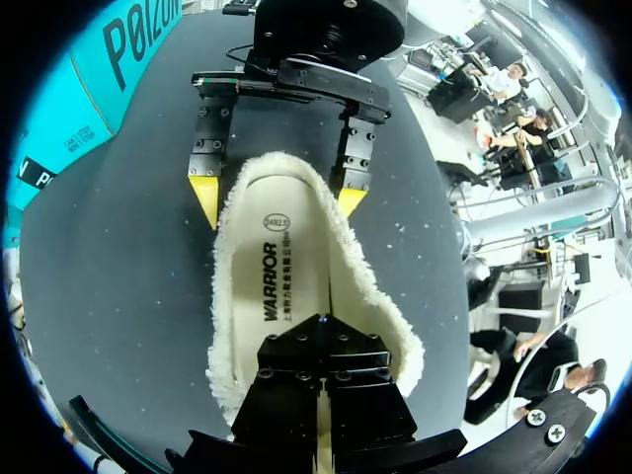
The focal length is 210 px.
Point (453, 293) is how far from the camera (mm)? 228 mm
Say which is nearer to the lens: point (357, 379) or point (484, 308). point (357, 379)
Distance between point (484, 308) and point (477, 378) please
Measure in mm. 730 mm
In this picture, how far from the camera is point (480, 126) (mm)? 2073 mm
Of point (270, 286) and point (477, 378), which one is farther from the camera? point (477, 378)
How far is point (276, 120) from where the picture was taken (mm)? 177 mm
